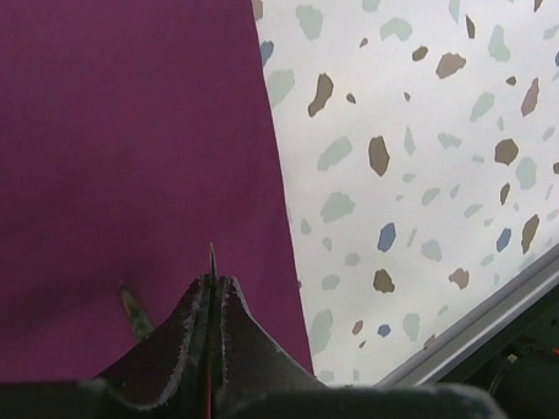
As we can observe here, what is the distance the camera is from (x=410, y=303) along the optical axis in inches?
11.06

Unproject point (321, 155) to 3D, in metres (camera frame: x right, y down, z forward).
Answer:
(0.019, -0.025, 0.222)

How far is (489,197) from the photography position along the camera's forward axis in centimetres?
29.3

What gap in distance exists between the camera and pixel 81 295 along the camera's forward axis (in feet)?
0.591

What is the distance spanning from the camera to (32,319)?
0.173 metres

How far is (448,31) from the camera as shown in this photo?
0.242 m

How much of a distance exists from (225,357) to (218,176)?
0.394ft

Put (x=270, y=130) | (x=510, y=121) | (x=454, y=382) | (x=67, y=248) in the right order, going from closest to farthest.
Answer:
(x=67, y=248) < (x=270, y=130) < (x=510, y=121) < (x=454, y=382)

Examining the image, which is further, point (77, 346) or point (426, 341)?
point (426, 341)

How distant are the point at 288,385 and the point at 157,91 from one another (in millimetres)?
134

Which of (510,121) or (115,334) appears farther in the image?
(510,121)

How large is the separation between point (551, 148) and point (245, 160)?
0.712ft

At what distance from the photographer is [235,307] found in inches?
4.49

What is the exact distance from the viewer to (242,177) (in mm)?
203

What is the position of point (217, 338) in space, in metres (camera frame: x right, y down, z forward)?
(-0.013, 0.026, 0.095)

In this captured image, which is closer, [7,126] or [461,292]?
[7,126]

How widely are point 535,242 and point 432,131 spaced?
0.436ft

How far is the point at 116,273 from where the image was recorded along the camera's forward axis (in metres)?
0.185

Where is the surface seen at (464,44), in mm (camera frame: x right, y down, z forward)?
(95, -85, 250)

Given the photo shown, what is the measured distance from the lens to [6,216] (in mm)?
159

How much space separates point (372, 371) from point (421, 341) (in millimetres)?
38

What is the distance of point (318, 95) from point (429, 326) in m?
0.164

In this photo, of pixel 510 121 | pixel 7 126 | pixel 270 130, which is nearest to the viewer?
pixel 7 126
